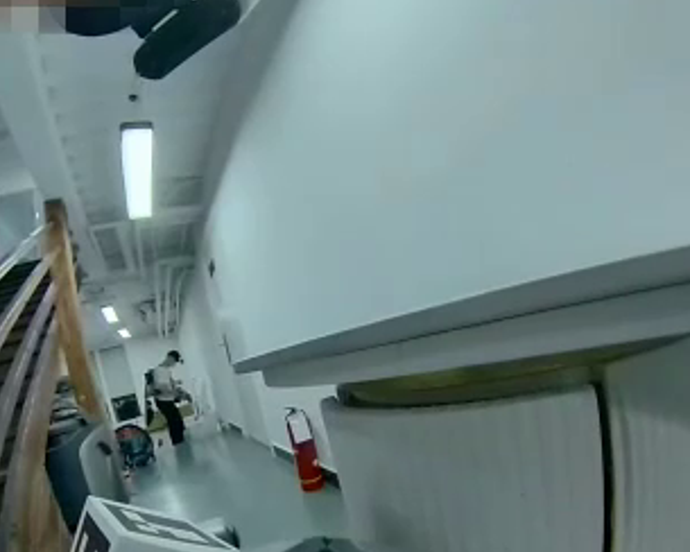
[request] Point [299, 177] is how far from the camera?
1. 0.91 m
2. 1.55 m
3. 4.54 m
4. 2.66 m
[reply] 2
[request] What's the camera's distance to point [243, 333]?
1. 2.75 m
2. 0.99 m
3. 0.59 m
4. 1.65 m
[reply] 1
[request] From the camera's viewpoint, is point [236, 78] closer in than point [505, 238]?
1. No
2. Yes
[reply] 1
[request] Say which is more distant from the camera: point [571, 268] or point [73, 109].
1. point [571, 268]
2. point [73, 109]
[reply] 2
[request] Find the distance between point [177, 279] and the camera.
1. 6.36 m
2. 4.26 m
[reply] 2
